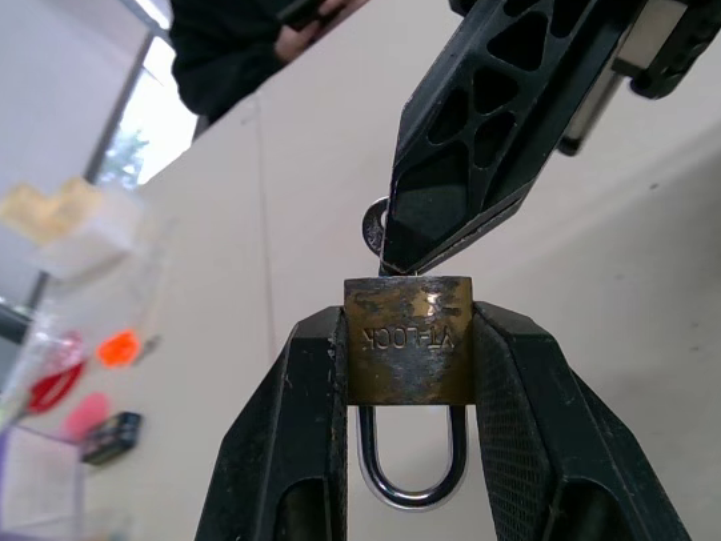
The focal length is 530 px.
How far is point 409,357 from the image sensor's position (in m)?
0.095

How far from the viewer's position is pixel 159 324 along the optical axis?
44.6 cm

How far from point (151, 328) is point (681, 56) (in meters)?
0.433

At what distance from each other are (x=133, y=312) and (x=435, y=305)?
44.8cm

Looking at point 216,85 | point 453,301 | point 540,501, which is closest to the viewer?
point 540,501

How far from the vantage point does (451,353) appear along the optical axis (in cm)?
9.5

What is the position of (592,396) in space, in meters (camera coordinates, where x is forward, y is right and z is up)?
(0.068, 0.030, -0.017)

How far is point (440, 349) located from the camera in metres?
0.095

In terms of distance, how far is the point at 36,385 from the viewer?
49.3 centimetres

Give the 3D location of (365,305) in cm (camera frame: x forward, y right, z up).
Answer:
(9.8, 0.1, -0.7)

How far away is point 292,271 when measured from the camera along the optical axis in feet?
1.251

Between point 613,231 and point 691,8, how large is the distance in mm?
159

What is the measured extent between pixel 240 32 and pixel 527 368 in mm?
947

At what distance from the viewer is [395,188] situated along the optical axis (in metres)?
0.106

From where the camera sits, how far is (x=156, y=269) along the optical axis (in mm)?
509

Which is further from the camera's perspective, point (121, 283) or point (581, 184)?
point (121, 283)

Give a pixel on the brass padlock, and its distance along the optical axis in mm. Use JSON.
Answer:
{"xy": [408, 340], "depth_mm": 96}
